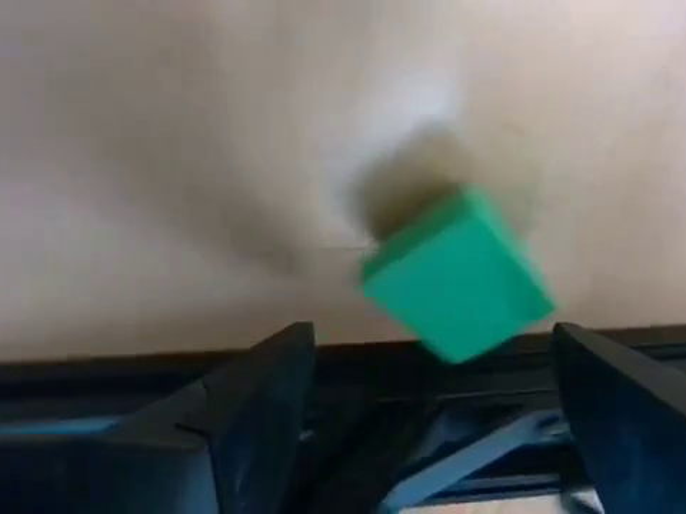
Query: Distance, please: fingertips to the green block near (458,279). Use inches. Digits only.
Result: 0.7
